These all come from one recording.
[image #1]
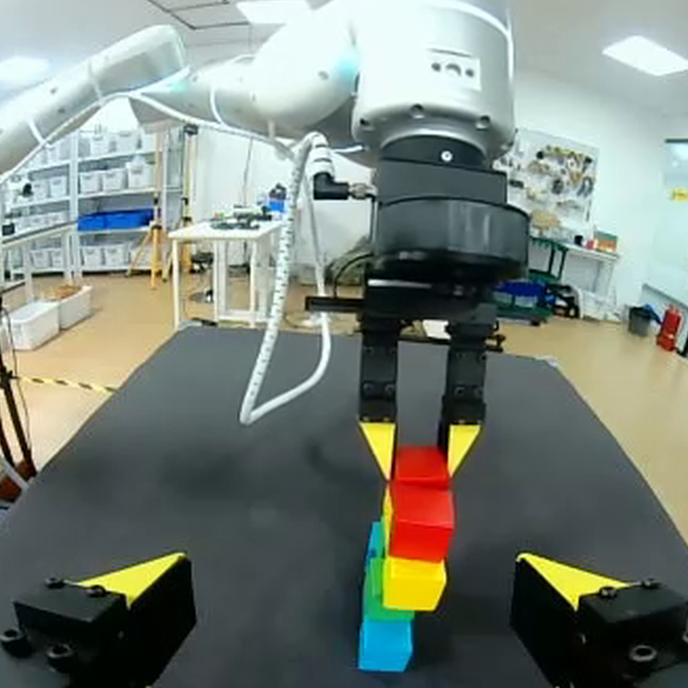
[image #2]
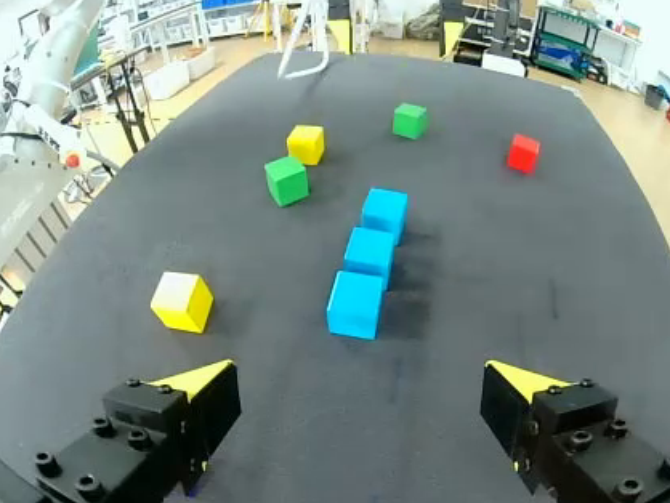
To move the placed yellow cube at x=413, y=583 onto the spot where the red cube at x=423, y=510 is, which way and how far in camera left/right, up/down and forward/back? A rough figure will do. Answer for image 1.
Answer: right 5 mm / up 41 mm / forward 3 mm
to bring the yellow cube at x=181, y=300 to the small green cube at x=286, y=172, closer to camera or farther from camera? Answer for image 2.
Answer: farther
